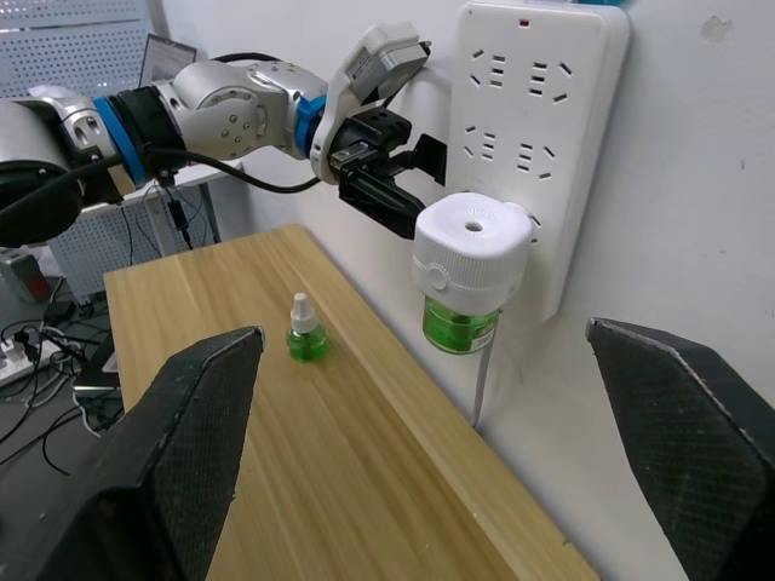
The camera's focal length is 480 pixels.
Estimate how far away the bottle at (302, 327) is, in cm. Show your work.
Actual span ≈ 3.5 cm
Opposite edges: (288, 330), (319, 324)
Span in pixels = √((319 − 288)² + (330 − 324)²) = 32 px
Depth = focal length × actual span ÷ span in pixels = 480 × 3.5 ÷ 32 = 52.5 cm
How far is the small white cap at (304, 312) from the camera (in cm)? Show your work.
Actual span ≈ 4.3 cm
Opposite edges: (304, 294), (304, 333)
Span in pixels = 333 − 294 = 39 px
Depth = focal length × actual span ÷ span in pixels = 480 × 4.3 ÷ 39 = 52.9 cm
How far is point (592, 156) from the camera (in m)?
0.22
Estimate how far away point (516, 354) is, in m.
0.37
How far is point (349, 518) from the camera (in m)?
0.38
